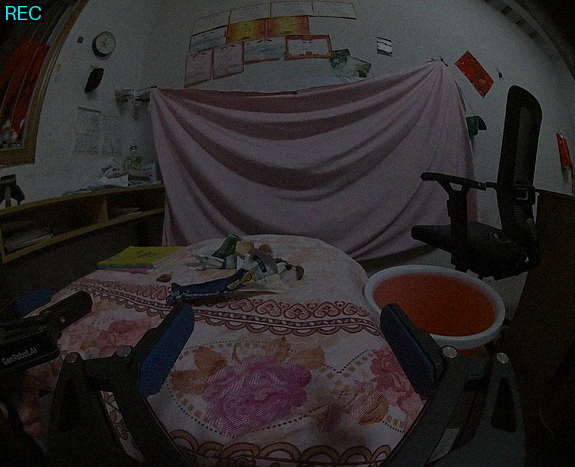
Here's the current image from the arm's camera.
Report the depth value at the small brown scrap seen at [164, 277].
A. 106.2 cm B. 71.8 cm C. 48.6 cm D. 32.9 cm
D. 32.9 cm
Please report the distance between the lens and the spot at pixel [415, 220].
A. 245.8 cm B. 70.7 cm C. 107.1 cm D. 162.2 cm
C. 107.1 cm
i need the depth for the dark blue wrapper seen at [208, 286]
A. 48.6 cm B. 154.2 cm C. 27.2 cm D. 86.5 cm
C. 27.2 cm
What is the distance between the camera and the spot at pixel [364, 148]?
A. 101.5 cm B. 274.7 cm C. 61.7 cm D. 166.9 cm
A. 101.5 cm
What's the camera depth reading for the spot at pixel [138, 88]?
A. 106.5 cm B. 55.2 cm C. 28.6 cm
A. 106.5 cm
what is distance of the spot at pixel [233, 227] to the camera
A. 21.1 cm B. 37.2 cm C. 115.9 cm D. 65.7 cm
C. 115.9 cm
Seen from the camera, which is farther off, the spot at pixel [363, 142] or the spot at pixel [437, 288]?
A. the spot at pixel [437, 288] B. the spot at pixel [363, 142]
B. the spot at pixel [363, 142]
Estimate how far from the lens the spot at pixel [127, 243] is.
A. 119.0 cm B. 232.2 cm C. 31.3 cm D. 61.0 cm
A. 119.0 cm
